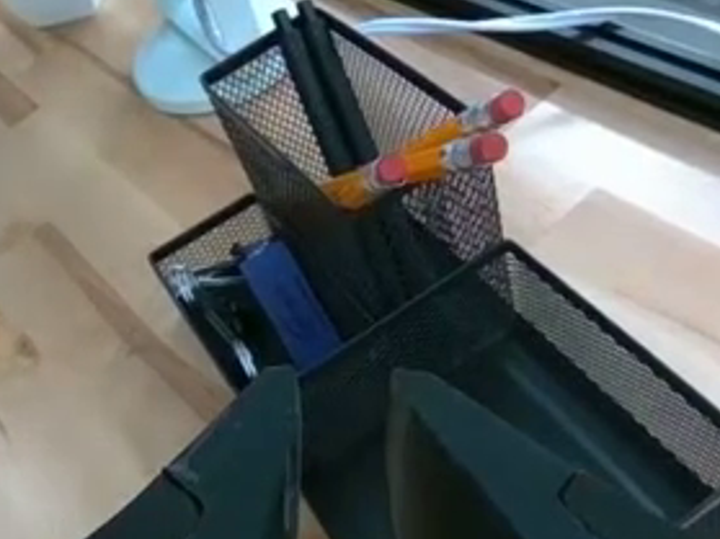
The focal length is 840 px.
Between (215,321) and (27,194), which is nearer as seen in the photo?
(215,321)

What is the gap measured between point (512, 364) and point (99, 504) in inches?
6.42

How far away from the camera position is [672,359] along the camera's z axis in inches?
11.95

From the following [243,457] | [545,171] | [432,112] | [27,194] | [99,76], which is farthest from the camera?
[99,76]

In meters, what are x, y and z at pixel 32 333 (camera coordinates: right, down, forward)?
(-0.153, 0.030, 0.376)

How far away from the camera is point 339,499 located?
288 mm

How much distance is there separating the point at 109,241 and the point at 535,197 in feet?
0.66

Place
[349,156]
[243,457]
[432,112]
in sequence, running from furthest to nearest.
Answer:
[349,156], [432,112], [243,457]

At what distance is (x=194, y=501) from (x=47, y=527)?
0.903ft

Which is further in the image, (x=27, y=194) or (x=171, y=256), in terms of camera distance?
(x=27, y=194)

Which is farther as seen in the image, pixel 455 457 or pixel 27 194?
pixel 27 194

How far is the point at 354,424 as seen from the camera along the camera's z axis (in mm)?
289

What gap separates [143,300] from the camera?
0.38 meters

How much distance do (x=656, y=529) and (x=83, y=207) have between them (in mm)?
399

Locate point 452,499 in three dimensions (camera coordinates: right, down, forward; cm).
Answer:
(0.9, 2.2, 8.3)

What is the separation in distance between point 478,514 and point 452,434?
0.46 inches

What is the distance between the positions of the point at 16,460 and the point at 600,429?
0.743ft

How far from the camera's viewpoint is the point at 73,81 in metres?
0.51

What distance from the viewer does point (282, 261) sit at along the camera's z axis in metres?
0.32

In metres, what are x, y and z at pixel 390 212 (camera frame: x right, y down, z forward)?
(0.008, -0.017, 0.254)

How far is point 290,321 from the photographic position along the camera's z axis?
315mm

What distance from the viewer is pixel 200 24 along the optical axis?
18.21 inches

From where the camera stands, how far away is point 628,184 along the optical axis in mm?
359
